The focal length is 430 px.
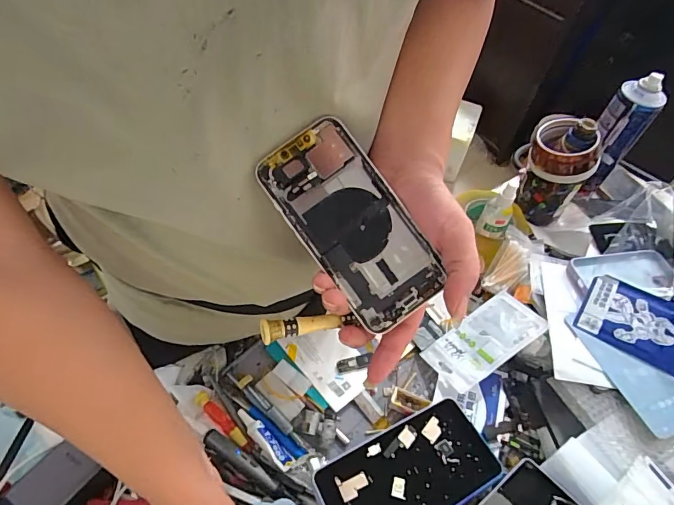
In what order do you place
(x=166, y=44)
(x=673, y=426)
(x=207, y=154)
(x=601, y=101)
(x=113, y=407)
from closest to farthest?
1. (x=166, y=44)
2. (x=207, y=154)
3. (x=113, y=407)
4. (x=673, y=426)
5. (x=601, y=101)

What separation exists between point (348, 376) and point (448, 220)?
31.1 cm

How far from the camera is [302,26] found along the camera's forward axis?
246 mm

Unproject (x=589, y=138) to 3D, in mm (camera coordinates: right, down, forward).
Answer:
(354, -160, 605)

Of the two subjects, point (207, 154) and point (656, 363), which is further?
point (656, 363)

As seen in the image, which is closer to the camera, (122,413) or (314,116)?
(314,116)

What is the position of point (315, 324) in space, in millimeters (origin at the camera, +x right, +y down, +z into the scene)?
(-15, 51, 303)

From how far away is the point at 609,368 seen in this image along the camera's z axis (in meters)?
0.503

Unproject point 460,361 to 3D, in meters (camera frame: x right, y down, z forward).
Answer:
(0.153, 0.135, 0.534)

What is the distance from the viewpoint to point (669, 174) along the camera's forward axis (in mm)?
1342

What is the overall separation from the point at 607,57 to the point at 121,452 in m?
1.791

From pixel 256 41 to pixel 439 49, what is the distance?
15.7cm

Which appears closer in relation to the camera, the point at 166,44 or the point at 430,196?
the point at 166,44

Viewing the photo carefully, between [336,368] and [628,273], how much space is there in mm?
426

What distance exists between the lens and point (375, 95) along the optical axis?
0.330 m

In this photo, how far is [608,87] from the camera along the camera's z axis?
147.9 centimetres

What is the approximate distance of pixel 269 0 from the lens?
0.774 ft

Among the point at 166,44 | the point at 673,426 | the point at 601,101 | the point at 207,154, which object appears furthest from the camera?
the point at 601,101

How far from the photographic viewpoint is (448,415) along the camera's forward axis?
1.624 ft

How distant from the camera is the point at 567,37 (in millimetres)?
1549

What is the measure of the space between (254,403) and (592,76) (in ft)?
5.362

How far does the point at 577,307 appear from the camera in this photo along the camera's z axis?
0.549 meters

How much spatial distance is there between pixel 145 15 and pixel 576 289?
562mm
